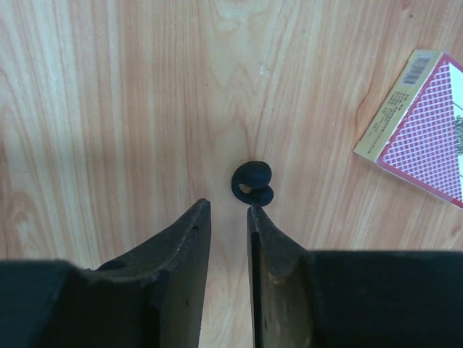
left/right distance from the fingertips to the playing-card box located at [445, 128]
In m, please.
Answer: right 0.121m
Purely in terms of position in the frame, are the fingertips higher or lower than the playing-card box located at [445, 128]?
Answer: lower
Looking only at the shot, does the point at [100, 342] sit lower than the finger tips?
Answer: yes
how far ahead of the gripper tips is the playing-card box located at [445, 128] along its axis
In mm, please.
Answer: 49mm
